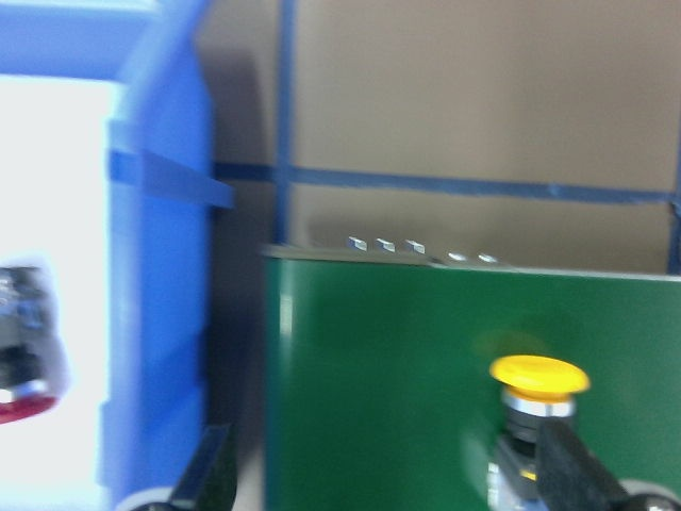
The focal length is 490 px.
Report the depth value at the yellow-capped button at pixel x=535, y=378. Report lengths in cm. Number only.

22.5

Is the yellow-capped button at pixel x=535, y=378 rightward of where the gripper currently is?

yes

